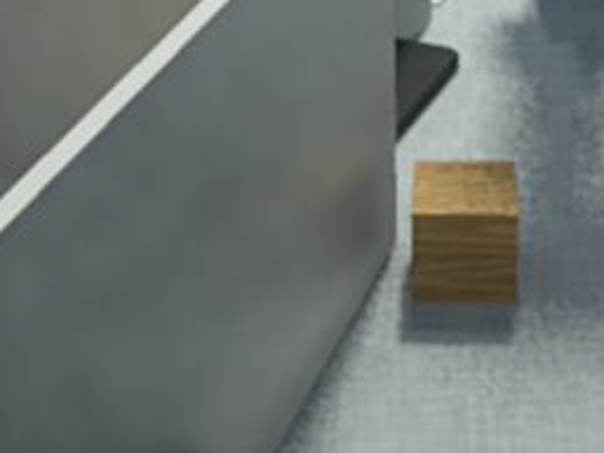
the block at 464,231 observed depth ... 60 centimeters
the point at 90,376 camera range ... 40 centimeters
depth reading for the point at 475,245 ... 60 centimeters
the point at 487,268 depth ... 61 centimeters
